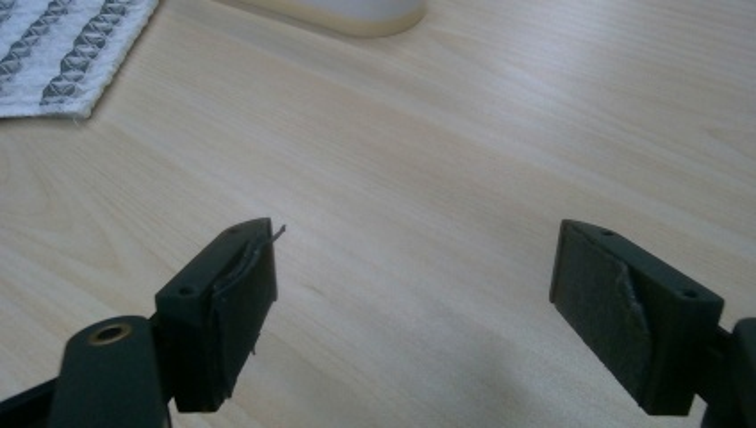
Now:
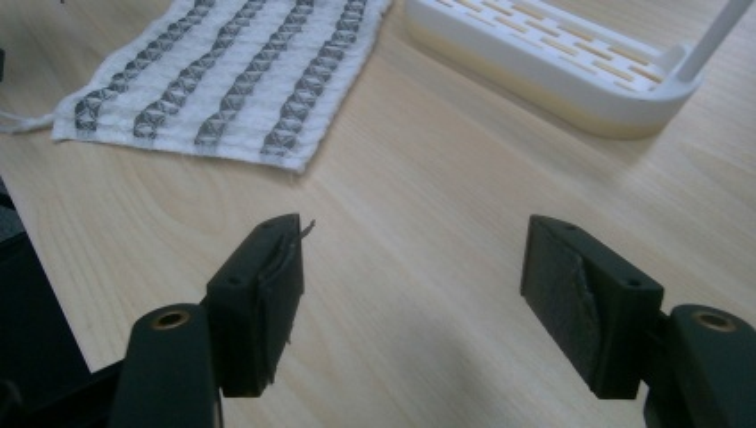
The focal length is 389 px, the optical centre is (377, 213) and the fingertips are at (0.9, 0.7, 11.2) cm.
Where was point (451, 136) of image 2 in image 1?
[231, 59]
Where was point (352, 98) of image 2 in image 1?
[139, 48]
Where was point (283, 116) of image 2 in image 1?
[64, 70]
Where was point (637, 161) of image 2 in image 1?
[395, 50]
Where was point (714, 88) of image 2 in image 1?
out of view
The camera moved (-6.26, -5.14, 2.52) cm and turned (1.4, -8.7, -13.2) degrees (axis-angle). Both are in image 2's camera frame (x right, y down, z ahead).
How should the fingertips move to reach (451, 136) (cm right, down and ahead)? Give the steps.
Same point in image 1: (231, 59)
Lens distortion: small
With the camera's turn undone = (231, 59) rotated by (-1.4, 8.7, 13.2) degrees = (331, 54)
Parallax in x = 331 - 451 = -120 px
Pixels from centre = 331 - 377 = -46 px
Depth = (focal length * move right - pixels from centre * move ahead) / parallax = (389 * (-6.26) - (-46) * 2.52) / (-120) = (-2435.14 - (-115.92)) / (-120) = -2319.22 / (-120) = 19.3 cm
Right of the camera = (x - centre x) * depth / focal length = (451 - 377) * 19.3 / 389 = 3.7 cm
Down from the camera = (y - centre y) * depth / focal length = (136 - 213) * 19.3 / 389 = -3.8 cm
Offset = (right, down, depth) - fingertips = (3.7, -3.8, 19.3) - (0.9, 0.7, 11.2) = (2.8, -4.5, 8.1) cm
Would closing now pinch that exact spot? no
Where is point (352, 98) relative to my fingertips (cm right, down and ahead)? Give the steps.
Same point in image 1: (139, 48)
Lens distortion: small
With the camera's turn undone = (139, 48) rotated by (-1.4, 8.7, 13.2) degrees = (254, 30)
Parallax in x = 254 - 352 = -98 px
Pixels from centre = 254 - 377 = -123 px
Depth = (focal length * move right - pixels from centre * move ahead) / parallax = (389 * (-6.26) - (-123) * 2.52) / (-98) = (-2435.14 - (-309.96)) / (-98) = -2125.18 / (-98) = 21.7 cm
Right of the camera = (x - centre x) * depth / focal length = (352 - 377) * 21.7 / 389 = -1.4 cm
Down from the camera = (y - centre y) * depth / focal length = (98 - 213) * 21.7 / 389 = -6.4 cm
Offset = (right, down, depth) - fingertips = (-1.4, -6.4, 21.7) - (0.9, 0.7, 11.2) = (-2.3, -7.1, 10.5) cm
Would closing now pinch that exact spot? no
